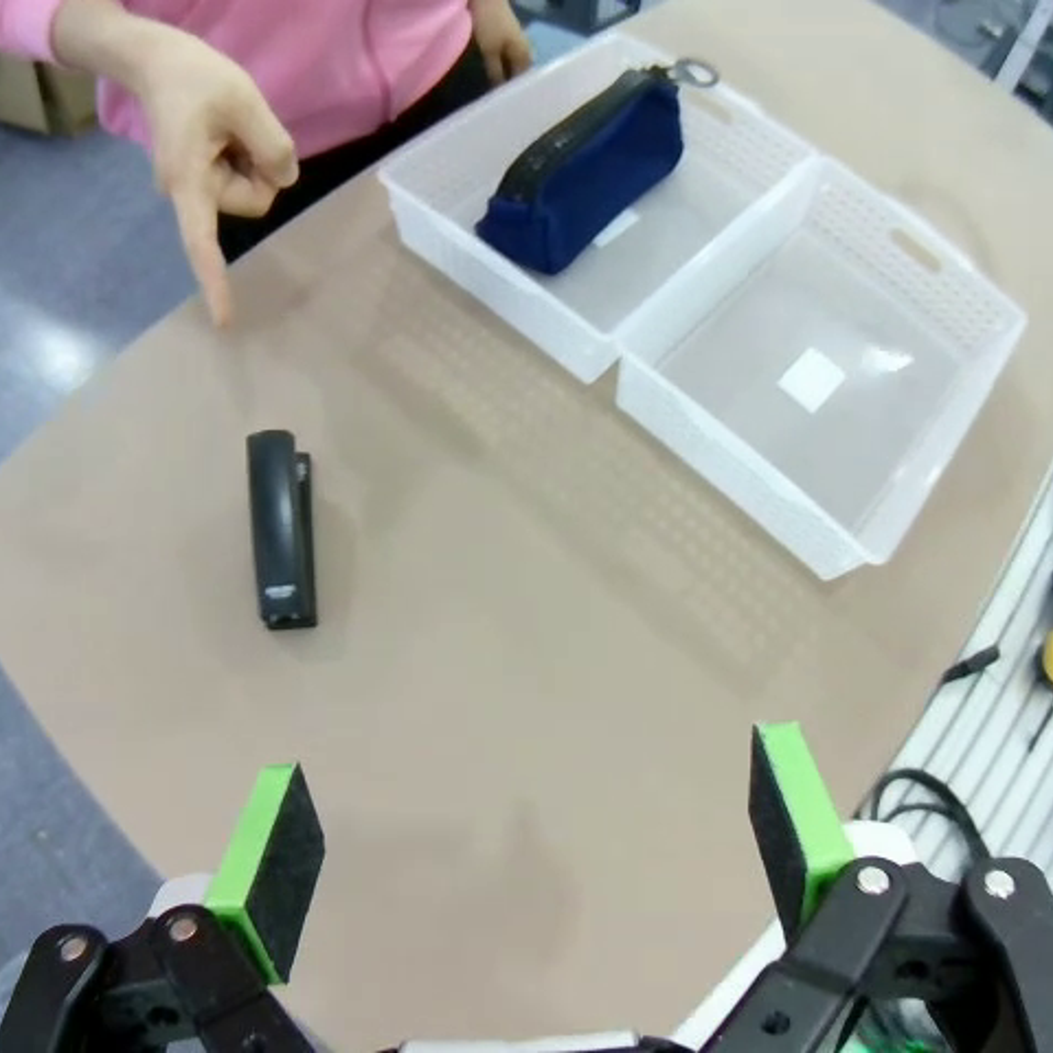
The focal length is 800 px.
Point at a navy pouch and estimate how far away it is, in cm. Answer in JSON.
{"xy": [582, 174], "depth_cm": 54.3}
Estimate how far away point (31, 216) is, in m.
1.788
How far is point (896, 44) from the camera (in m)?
0.746
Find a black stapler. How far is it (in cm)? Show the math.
Pixel: (281, 529)
Endpoints: (277, 430), (286, 627)
Size in pixels = √((286 - 277)² + (627 - 430)²) = 197 px
Real size ≈ 11.9 cm
Depth = focal length × real size / size in pixels = 800 × 11.9 / 197 = 48.3 cm
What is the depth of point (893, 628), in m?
0.496
